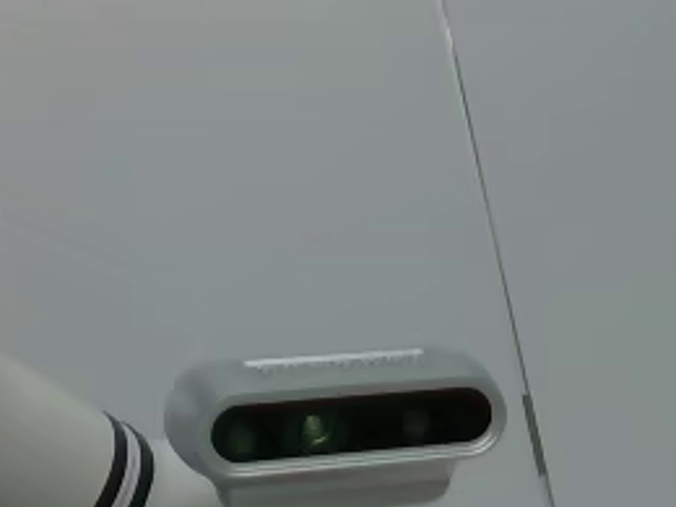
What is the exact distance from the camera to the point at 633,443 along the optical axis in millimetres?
823

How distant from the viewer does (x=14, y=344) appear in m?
0.829

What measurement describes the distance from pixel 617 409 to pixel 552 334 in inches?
2.09

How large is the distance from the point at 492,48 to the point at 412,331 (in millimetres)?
156

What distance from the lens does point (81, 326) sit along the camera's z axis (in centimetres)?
83.0

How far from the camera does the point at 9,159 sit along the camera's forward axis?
834 millimetres

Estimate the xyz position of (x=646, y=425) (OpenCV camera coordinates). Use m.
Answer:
(0.163, 0.091, 0.824)

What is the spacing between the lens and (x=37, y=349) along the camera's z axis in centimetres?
82.9

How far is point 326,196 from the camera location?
83.1 centimetres

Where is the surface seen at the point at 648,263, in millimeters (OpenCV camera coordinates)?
(165, 5, 828)

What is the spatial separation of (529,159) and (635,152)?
5.7 cm

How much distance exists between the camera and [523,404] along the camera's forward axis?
825mm

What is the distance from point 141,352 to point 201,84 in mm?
143

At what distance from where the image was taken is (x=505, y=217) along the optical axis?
829 mm

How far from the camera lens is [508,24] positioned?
833 millimetres

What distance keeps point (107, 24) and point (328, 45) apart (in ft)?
0.374

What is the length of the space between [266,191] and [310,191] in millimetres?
23

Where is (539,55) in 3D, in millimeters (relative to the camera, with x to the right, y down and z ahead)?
(107, -105, 832)
